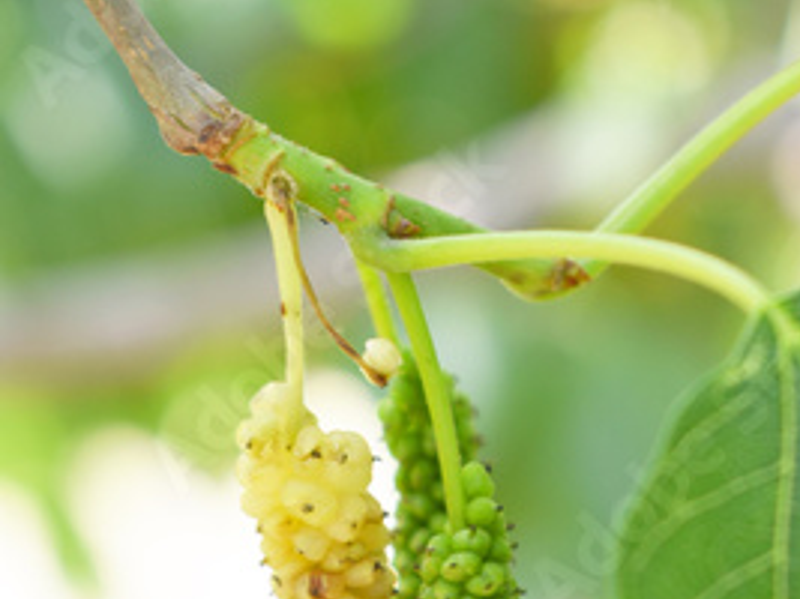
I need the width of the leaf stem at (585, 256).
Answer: 0.003 m.
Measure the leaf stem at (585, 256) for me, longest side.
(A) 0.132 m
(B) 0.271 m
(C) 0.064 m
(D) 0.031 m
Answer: (D)
